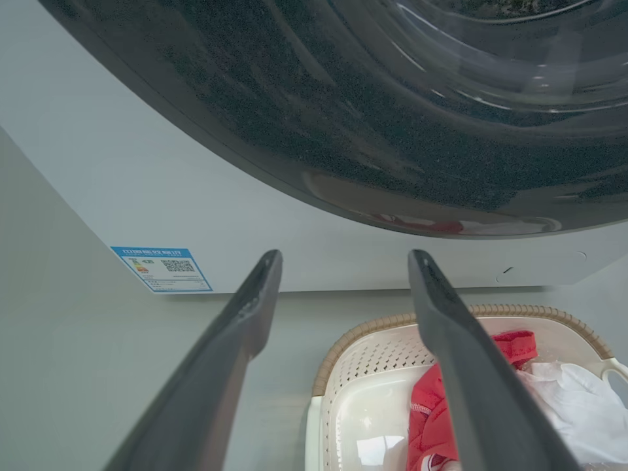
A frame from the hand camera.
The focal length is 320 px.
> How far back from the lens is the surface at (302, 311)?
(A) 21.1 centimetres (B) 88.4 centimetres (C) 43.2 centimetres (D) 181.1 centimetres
C
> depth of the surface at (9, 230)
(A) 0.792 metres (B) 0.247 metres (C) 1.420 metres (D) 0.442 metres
D
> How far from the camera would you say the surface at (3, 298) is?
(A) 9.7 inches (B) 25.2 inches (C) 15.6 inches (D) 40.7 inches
C
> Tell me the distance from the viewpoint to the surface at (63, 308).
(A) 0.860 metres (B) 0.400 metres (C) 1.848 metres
B
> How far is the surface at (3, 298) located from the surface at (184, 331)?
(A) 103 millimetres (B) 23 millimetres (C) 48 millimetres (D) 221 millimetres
D
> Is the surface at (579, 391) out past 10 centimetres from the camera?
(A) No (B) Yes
B
